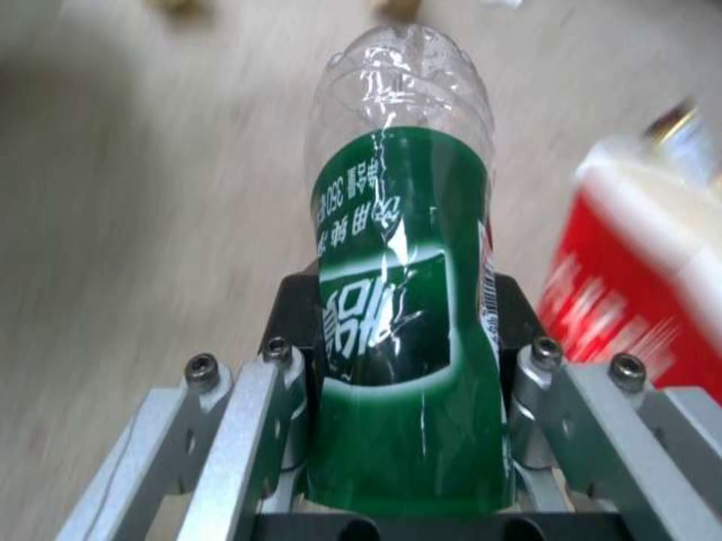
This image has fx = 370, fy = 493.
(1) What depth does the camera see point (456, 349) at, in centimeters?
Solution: 8.2 centimeters.
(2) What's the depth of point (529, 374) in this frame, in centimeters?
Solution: 8.5 centimeters.
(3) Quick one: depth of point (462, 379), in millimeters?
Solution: 81 millimeters.
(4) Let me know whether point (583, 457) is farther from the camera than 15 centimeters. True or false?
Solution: False.
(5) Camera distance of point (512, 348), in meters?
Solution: 0.092 meters.
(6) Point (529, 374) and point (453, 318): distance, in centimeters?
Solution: 2.1 centimeters.
